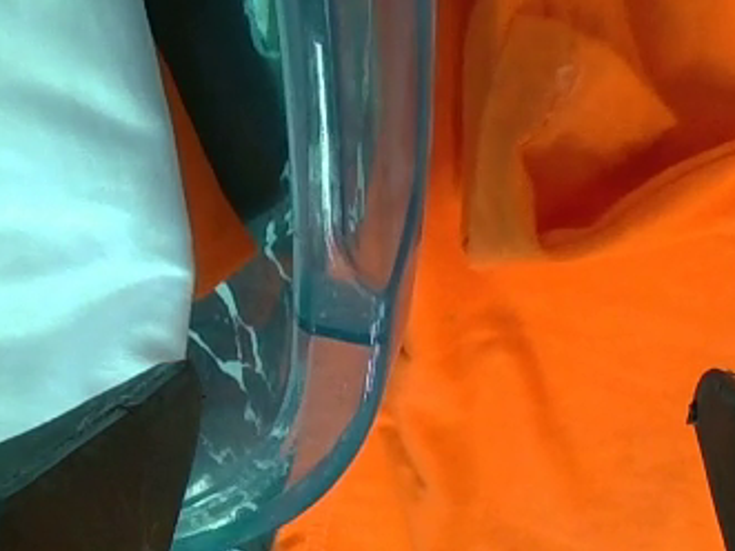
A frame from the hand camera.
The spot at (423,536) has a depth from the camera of 29.5 centimeters.
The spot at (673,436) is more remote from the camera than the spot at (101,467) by 14.2 centimeters.
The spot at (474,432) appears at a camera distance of 26.5 centimeters.
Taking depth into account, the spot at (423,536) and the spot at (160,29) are 18.3 centimeters apart.
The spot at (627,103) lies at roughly 18.5 centimeters from the camera.
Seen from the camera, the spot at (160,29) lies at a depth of 20.9 centimeters.
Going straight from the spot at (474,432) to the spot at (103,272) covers 12.8 centimeters.
